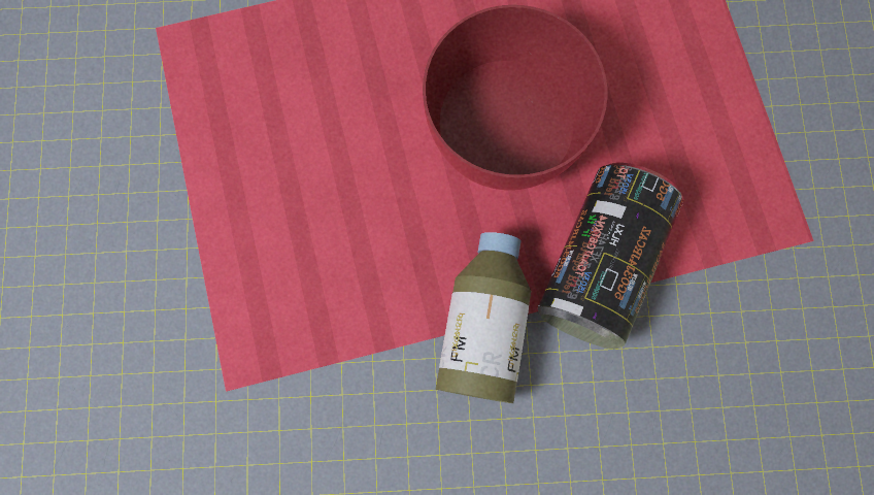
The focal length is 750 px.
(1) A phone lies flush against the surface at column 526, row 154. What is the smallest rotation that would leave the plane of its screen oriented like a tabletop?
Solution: ~0°.
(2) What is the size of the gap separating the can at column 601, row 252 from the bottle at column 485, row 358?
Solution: ~0.6 cm.
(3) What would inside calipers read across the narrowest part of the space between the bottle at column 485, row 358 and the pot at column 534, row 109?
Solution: ~3.5 cm.
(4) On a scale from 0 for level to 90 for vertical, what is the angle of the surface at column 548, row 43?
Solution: ~81°.
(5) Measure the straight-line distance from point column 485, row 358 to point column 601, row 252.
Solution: ~10.7 cm.
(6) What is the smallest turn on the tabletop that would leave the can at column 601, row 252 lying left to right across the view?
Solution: ~65°.
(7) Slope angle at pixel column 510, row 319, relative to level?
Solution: ~33°.
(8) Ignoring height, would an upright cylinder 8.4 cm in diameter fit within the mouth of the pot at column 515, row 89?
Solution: Yes.
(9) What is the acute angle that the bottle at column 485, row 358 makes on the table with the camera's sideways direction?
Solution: ~80°.
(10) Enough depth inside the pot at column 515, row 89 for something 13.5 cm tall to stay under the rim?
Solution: No.
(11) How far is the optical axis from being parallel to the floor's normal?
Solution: ~12°.
